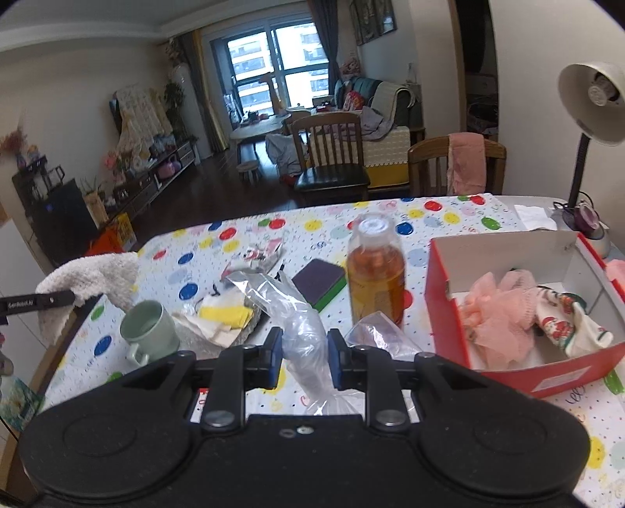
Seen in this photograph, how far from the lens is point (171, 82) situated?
3.516 meters

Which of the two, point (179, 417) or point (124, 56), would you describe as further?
point (124, 56)

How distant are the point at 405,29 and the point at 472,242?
206.7 centimetres

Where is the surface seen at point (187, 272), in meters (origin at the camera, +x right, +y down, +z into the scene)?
(-0.256, 0.014, 0.586)

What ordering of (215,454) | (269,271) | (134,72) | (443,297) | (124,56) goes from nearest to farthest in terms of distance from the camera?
1. (215,454)
2. (443,297)
3. (269,271)
4. (124,56)
5. (134,72)

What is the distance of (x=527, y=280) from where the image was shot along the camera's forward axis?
279mm

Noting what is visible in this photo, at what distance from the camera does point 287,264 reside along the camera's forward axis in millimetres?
543

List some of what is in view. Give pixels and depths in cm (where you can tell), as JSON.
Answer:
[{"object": "purple-and-green sponge", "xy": [320, 281], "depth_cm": 44.8}, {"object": "red cardboard box", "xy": [508, 312], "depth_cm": 27.0}, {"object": "table", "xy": [429, 218], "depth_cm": 57.5}, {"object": "pale green mug", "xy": [146, 332]}, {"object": "desk lamp", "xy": [593, 102]}, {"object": "clear plastic bag", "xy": [300, 328]}]

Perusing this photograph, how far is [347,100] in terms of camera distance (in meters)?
3.076

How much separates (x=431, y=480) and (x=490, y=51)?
469.0 cm

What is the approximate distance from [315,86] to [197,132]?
6.656 feet

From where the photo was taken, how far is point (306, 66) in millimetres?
3831

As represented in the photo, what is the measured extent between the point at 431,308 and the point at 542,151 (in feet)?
2.568

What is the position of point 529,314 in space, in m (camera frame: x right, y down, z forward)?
(0.259, 0.056, 0.264)

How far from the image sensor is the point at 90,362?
420 mm

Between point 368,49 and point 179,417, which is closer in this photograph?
point 179,417

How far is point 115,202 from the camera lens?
244.6 cm

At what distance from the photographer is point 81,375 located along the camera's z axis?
39.7 cm
